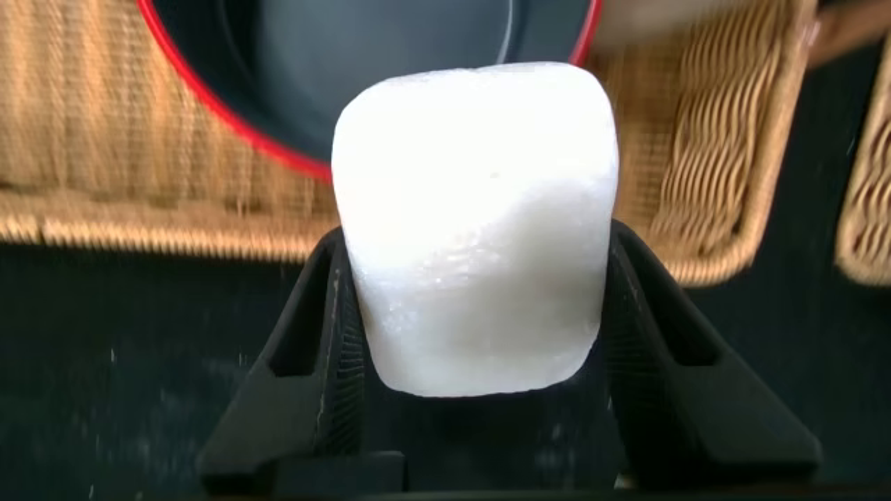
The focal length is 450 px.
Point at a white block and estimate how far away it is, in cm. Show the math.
Location: (475, 160)
Edges: (346, 244), (610, 219)
Apparent span = sqrt((610 - 346)^2 + (244 - 219)^2) = 265 px
Actual span: about 5.5 cm
Depth = focal length * actual span / apparent span = 450 * 5.5 / 265 = 9.3 cm
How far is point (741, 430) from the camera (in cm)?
6.1
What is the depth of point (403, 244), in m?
0.09
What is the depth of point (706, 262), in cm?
17.8
